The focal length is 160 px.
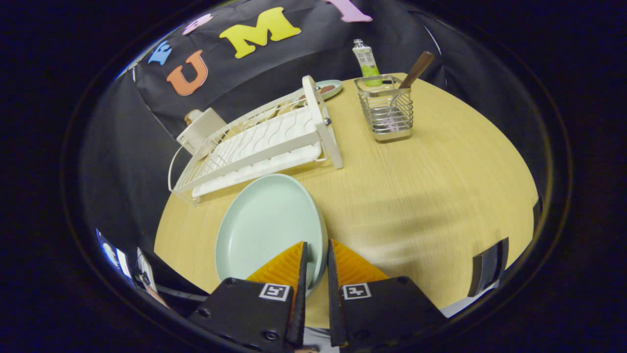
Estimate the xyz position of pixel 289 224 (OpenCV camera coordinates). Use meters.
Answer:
(-0.033, 0.058, 0.174)

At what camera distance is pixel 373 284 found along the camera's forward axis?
60 millimetres

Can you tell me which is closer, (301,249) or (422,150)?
(301,249)

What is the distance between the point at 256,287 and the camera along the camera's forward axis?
58 millimetres

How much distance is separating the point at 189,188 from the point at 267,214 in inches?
8.92

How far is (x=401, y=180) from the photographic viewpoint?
0.180 m

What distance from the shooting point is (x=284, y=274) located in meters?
0.083

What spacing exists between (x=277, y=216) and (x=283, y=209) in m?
0.015

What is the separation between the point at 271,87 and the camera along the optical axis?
1.977 ft

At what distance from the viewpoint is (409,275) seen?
0.328 feet

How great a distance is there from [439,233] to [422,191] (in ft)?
0.203

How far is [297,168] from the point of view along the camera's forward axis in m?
0.256

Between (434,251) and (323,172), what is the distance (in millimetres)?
189

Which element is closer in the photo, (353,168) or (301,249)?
(301,249)

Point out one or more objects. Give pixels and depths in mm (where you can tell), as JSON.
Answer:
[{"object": "small green-labelled bottle", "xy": [366, 61]}, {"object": "pale green plate", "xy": [265, 230], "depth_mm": 188}, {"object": "small dish", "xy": [329, 88]}, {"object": "white box", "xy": [201, 130], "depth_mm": 427}, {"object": "wire basket", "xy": [387, 110]}, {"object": "wooden table", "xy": [416, 196], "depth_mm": 158}]

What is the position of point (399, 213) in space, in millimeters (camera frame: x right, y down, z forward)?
(89, 41, 152)

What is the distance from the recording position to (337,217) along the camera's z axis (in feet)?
0.567
